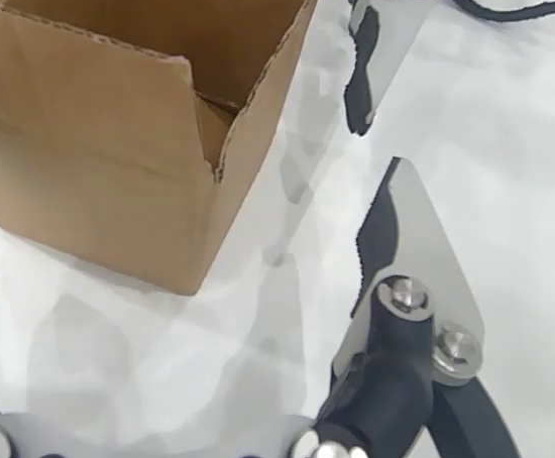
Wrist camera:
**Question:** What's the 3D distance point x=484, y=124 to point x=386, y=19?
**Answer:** 9.7 centimeters

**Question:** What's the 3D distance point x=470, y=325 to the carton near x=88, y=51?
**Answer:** 8.4 centimeters

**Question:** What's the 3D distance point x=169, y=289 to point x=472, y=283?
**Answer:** 10.9 centimeters

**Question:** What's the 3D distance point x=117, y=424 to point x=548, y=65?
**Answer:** 25.3 centimeters

